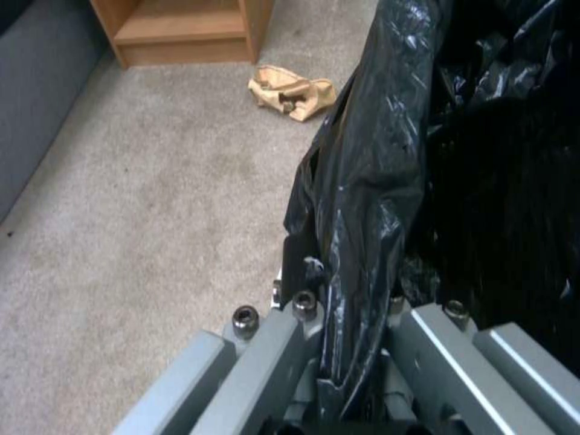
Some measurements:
Q: closer one? pixel <227, 184> / pixel <230, 277>
A: Pixel <230, 277>.
Q: how far away is pixel <122, 276> from the camera in this shot
A: 49.9 centimeters.
Q: distance from pixel <150, 261> to pixel <270, 36>?
A: 55.9 centimeters.
Q: How far is pixel <136, 194> from where the picture was taken?
A: 58.5 centimeters.
Q: What's the camera depth reading for pixel <270, 36>?
A: 80.4 centimeters.
